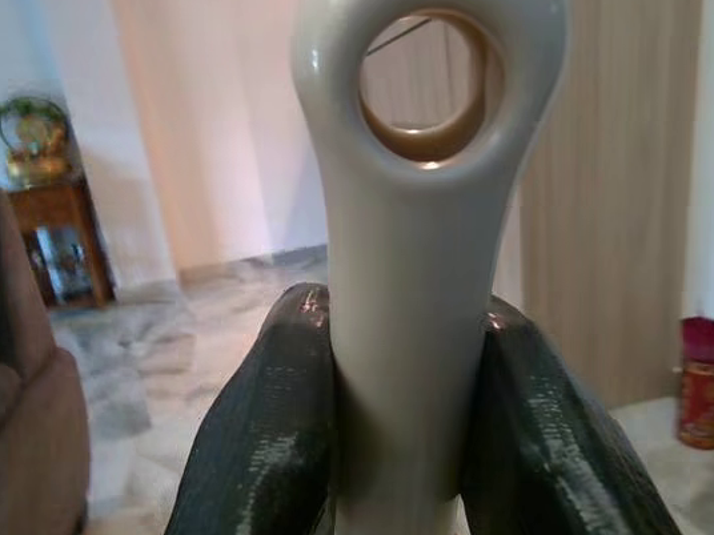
Is it the case that the point at (24, 478) is closer to the camera than the grey broom grip at (418, 257)?
A. No
B. Yes
=> A
Relative to the camera, is the point at (15, 280) farther off than the point at (420, 395)?
A. No
B. Yes
=> B
Compute the norm of the vector from the point at (440, 329) to the grey broom grip at (418, 257). Roughly is fine.
=> 10 millimeters
How far is the point at (440, 329) from me, looking through this camera?
A. 14 millimeters
B. 65 millimeters
C. 141 millimeters
D. 30 millimeters
=> B
How far does the point at (512, 357) sit from the point at (449, 482)?
A. 12 millimeters
B. 23 millimeters
C. 46 millimeters
=> B
Tell me how far into the scene the point at (512, 357) sits, measured from the camera.
A. 127 millimeters
B. 69 millimeters
=> B
